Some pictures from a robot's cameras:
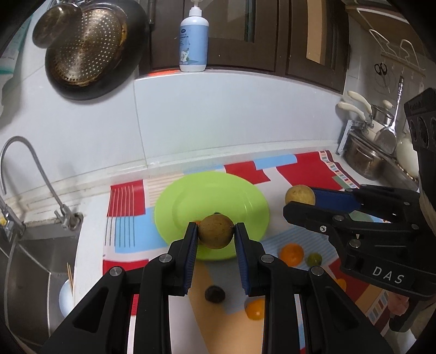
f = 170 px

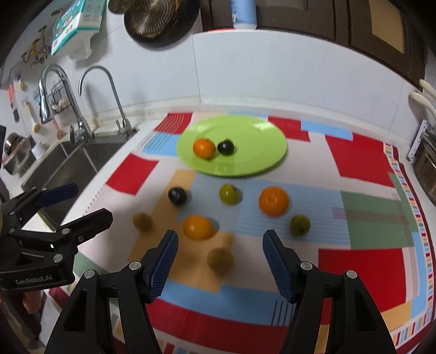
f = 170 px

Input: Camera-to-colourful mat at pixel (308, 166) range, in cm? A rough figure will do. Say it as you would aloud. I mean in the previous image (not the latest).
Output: Forty-six centimetres.
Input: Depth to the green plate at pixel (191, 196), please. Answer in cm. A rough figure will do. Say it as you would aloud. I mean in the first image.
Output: Thirty-five centimetres.
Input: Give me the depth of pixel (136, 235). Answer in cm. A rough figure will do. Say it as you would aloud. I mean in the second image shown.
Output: Twenty-one centimetres.
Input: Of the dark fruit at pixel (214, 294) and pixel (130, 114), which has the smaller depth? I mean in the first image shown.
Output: The dark fruit at pixel (214, 294).
